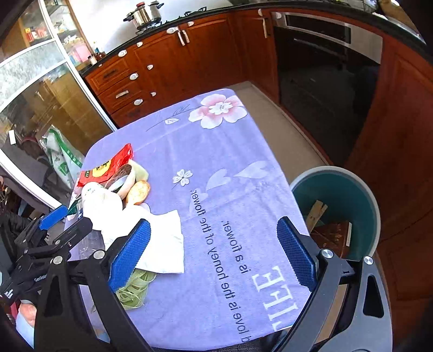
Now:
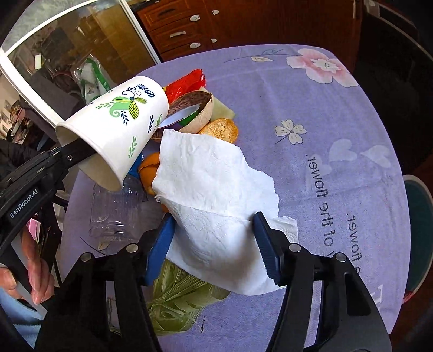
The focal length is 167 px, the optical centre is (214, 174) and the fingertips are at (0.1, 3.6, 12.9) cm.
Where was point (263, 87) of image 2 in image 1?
[168, 148]
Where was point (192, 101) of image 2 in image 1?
[126, 170]
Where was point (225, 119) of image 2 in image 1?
[142, 180]
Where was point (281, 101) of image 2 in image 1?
[179, 155]
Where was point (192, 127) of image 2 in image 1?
[121, 192]
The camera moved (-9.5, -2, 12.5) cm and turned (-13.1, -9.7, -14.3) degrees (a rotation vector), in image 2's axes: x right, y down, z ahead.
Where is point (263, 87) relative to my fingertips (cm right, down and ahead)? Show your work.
Same point in image 1: (168, 148)
Lens distortion: too large to triangulate
Estimated depth ≈ 23.6 cm
Right of the camera ≈ 8.0 cm
Down from the camera ≈ -14.1 cm
From the fingertips = (right, down, depth) - fingertips = (8.0, -14.1, 23.6) - (0.1, 3.6, 12.9) = (7.9, -17.7, 10.7) cm
Between the fingers? no
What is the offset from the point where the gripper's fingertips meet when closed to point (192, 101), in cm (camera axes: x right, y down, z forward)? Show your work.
Same point in image 1: (126, 170)
Lens distortion: too large to triangulate
Estimated depth ≈ 23.5 cm
Right of the camera ≈ -3.3 cm
Down from the camera ≈ -11.1 cm
From the fingertips = (right, down, depth) - fingertips = (-3.3, -11.1, 23.5) - (0.1, 3.6, 12.9) = (-3.4, -14.7, 10.6) cm
Between the fingers? no
